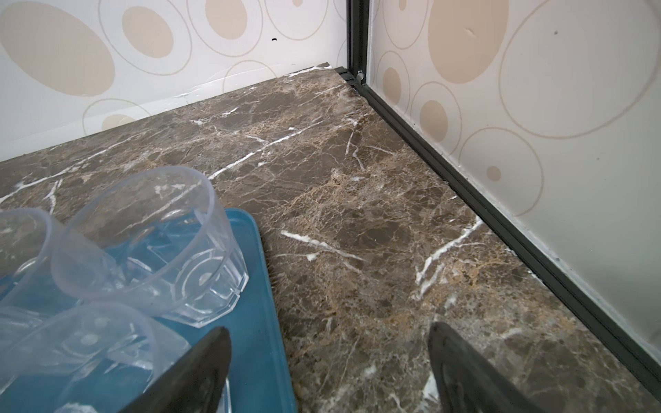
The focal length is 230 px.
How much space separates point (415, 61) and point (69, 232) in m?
0.398

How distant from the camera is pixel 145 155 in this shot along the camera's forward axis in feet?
1.061

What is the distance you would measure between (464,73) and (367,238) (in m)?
0.218

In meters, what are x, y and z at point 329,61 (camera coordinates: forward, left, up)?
(0.448, -0.002, 0.260)

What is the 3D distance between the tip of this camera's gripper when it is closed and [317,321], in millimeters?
94

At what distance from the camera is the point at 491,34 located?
229 millimetres

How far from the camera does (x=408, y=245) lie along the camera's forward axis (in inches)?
8.35

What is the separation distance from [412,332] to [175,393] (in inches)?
6.16

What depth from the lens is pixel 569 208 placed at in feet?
0.710

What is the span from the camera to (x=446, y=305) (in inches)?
7.11

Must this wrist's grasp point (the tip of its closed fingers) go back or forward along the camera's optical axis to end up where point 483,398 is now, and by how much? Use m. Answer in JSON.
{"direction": "back", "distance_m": 0.031}

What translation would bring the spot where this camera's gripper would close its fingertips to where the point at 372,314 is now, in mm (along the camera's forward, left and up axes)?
(87, -33, -29)

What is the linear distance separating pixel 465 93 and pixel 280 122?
24.4cm

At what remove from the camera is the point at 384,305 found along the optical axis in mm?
185

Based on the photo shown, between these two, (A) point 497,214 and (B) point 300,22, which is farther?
(B) point 300,22

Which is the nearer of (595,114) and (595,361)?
(595,361)

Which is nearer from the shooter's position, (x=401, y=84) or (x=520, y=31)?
(x=520, y=31)

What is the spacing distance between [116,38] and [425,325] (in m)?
0.499

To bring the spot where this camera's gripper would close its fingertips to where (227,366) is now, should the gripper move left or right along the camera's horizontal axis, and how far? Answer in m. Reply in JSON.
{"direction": "left", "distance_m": 0.042}

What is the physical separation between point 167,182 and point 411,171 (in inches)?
9.03

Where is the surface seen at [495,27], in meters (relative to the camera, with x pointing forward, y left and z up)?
(0.223, -0.161, 0.160)

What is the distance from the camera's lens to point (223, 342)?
9.1 cm

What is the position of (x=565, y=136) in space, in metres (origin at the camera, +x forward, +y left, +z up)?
(0.201, -0.206, 0.056)

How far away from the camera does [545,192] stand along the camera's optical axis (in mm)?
231

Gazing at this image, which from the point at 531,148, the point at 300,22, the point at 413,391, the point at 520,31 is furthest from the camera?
the point at 300,22

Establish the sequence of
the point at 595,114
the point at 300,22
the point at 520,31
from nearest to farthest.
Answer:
the point at 595,114 < the point at 520,31 < the point at 300,22

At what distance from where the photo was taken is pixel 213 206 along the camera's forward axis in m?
0.132
